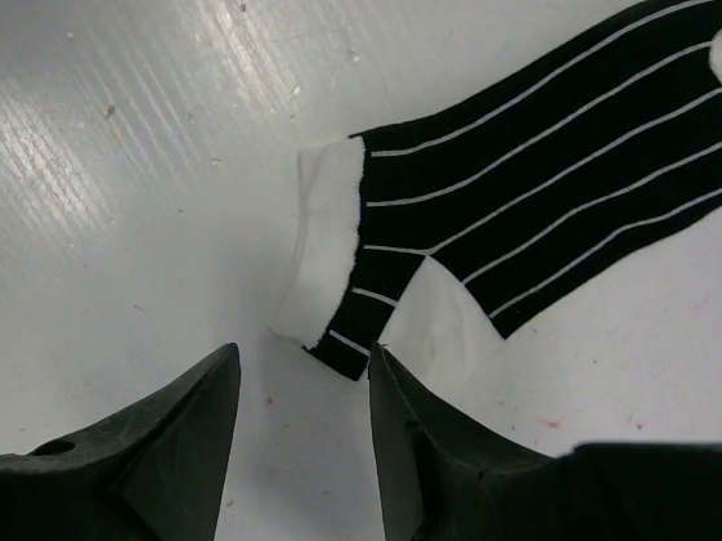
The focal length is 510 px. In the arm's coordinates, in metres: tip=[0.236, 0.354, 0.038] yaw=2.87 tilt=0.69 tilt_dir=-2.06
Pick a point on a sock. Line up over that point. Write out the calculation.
Sock: pixel (586, 157)
Going straight down, the gripper lands at: (291, 332)
Error right in the image ≈ 0.103 m
Error up in the image ≈ 0.060 m
Image right, in the arm's axes = (cos(yaw), sin(yaw)) = (cos(2.87), sin(2.87)) = (-0.963, 0.268)
Image up, in the arm's axes = (-sin(yaw), cos(yaw)) = (-0.268, -0.963)
Move = error right × image right + error up × image up = 0.103 × (-0.963, 0.268) + 0.060 × (-0.268, -0.963) = (-0.115, -0.030) m
New position = tip + move = (0.236, 0.354) + (-0.115, -0.030) = (0.121, 0.324) m
Length of the move = √((-0.115)² + (-0.030)²) = 0.119 m
Lined up before moving (within 0.02 m)? 0.119 ≥ 0.02, so no
